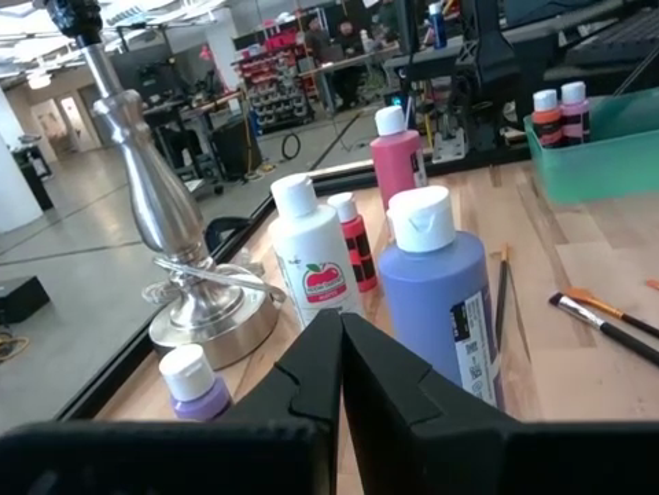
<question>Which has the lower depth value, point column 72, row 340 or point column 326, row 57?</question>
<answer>point column 72, row 340</answer>
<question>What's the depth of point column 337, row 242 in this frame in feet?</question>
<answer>1.0</answer>
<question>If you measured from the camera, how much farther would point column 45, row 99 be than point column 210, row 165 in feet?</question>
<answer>2.0</answer>
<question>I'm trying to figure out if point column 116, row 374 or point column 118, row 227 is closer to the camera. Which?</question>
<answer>point column 116, row 374</answer>
